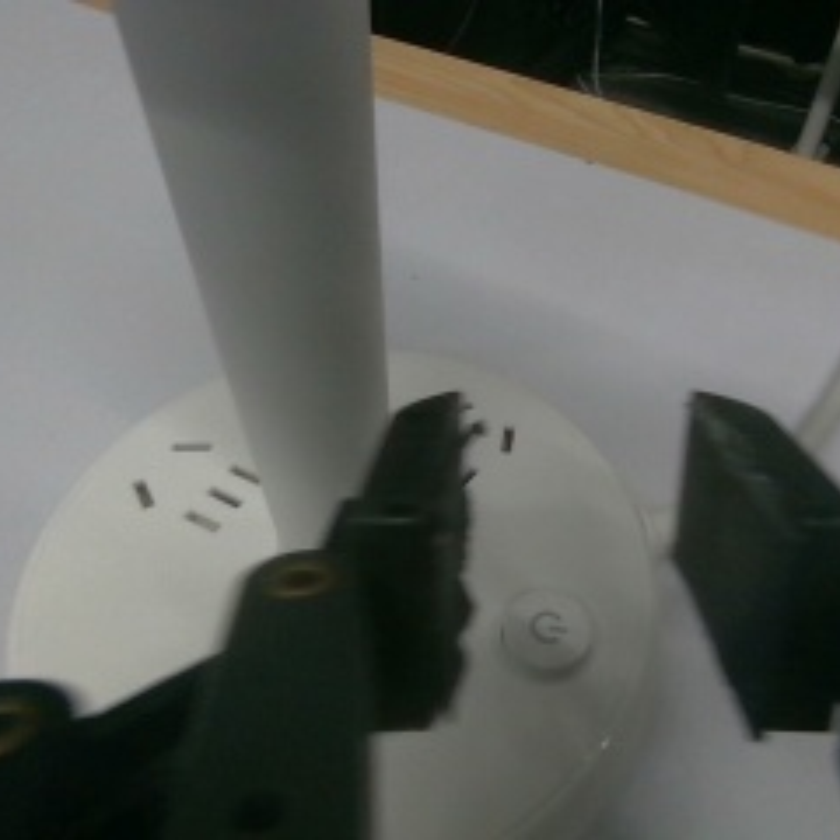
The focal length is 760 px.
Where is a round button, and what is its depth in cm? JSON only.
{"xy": [544, 628], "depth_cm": 13.0}
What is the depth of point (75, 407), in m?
0.20
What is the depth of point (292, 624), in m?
0.07
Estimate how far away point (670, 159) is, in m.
0.34
